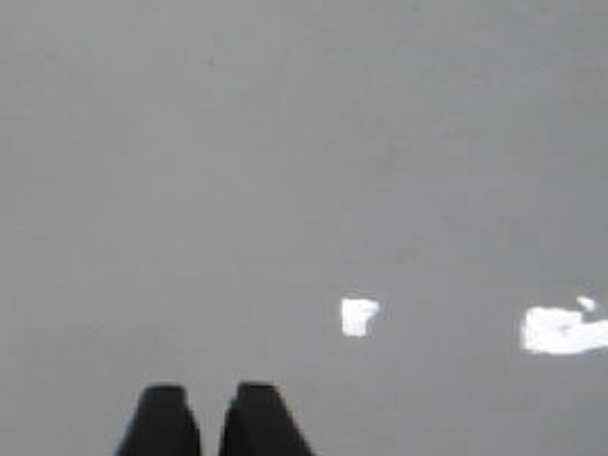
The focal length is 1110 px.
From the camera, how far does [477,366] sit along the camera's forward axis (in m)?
0.17

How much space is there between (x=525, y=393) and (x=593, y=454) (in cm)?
1.3

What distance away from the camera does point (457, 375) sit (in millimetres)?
166

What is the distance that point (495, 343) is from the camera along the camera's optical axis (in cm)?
16.6

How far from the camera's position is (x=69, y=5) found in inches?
6.48

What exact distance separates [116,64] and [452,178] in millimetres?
53

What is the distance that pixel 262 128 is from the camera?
0.542 ft

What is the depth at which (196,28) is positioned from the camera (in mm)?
165

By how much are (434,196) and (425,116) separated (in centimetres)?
1.2

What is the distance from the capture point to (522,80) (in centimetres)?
16.6

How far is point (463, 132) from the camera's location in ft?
0.54

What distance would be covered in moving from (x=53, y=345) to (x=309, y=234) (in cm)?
4.1

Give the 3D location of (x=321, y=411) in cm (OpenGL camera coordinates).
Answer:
(0.2, -2.7, -16.6)

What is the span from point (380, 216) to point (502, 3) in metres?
0.04

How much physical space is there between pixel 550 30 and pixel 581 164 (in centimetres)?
2.0

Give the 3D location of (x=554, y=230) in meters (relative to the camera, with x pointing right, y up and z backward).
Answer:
(0.036, 0.000, -0.166)

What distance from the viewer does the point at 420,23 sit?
16.6 centimetres

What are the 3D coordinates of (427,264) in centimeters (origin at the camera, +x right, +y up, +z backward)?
(1.8, -0.5, -16.6)
